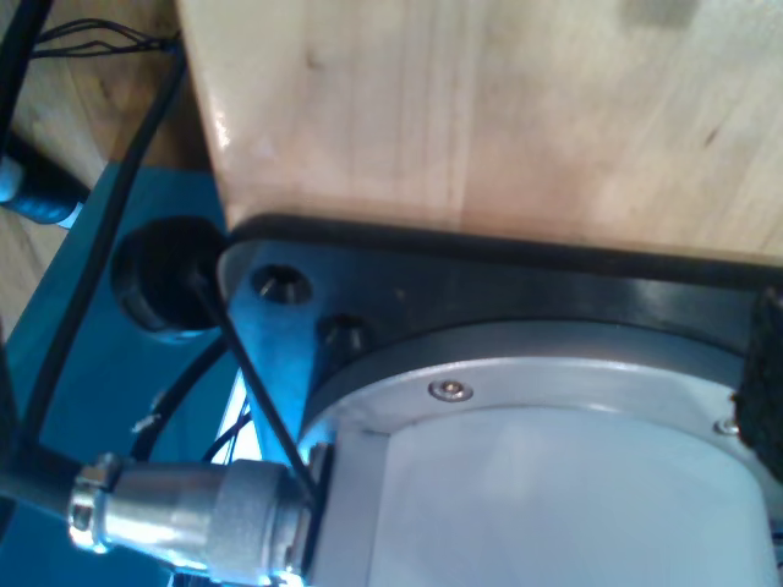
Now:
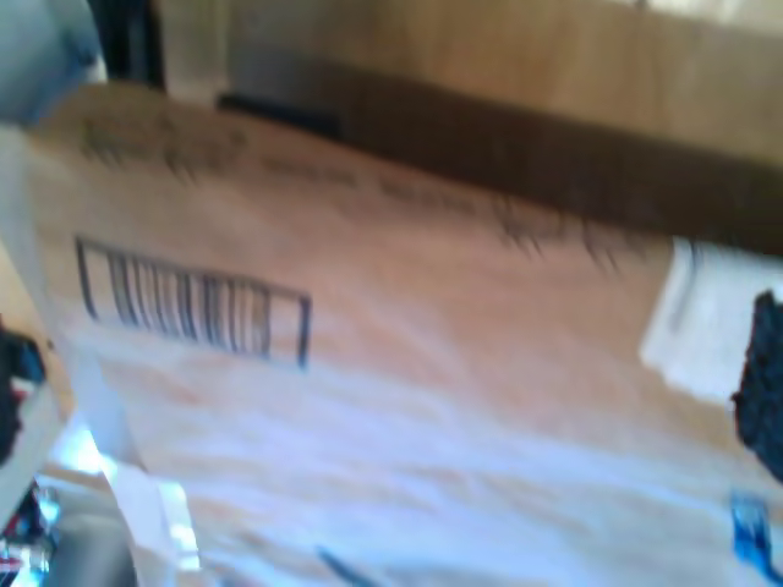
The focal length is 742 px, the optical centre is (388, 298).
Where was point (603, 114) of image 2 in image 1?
out of view
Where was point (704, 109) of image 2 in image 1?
out of view
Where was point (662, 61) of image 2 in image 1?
out of view
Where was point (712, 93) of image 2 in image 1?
out of view
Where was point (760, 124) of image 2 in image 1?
out of view
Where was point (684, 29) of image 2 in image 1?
out of view
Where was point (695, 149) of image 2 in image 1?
out of view
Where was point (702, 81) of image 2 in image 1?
out of view
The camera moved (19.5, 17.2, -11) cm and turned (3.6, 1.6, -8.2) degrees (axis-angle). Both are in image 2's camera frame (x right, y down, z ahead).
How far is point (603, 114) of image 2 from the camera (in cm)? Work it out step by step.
In image 1: out of view, so can't triangulate
Depth ≈ 26.6 cm
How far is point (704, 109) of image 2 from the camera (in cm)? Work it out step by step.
In image 1: out of view, so can't triangulate
Depth ≈ 25.6 cm
